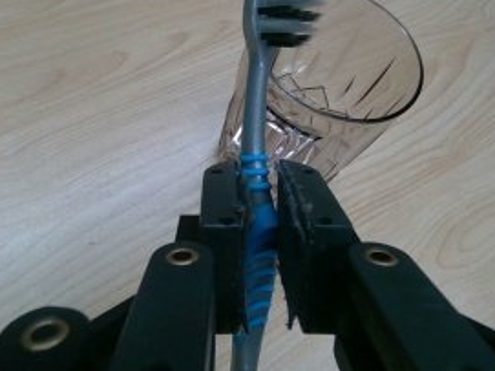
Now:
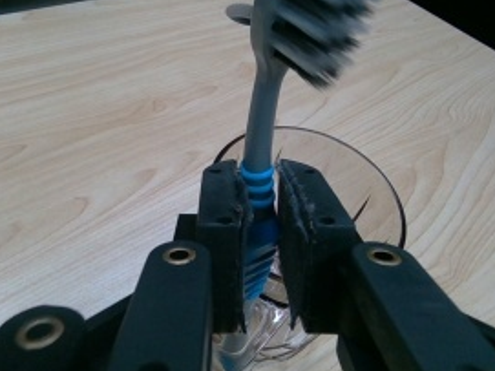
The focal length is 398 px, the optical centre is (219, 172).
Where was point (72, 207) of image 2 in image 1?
[111, 60]
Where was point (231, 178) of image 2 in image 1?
on the gripper
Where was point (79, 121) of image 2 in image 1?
out of view
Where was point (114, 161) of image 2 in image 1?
[150, 22]
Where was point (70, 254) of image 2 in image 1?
[111, 101]
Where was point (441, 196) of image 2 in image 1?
[457, 88]
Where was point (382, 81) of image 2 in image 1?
out of view
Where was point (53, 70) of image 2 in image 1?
out of view
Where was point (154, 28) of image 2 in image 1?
out of view
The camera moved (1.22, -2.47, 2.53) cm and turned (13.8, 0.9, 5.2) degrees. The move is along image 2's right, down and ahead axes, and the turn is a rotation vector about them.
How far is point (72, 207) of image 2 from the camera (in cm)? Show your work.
Match in image 1: (111, 60)
Lens distortion: small
With the camera's turn undone = (111, 60) rotated by (-13.8, -0.9, -5.2) degrees = (103, 168)
Shift in y = 168 - 207 = -39 px
Pixels from centre = 168 - 172 = -4 px
Depth = (focal length × move down - pixels from centre × move ahead) / shift = (398 × (-2.47) - (-4) × 2.53) / (-39) = (-983.06 - (-10.12)) / (-39) = -972.94 / (-39) = 24.9 cm
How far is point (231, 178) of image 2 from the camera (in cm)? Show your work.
Match in image 1: it moves with the camera, so can't triangulate
Depth ≈ 9.9 cm
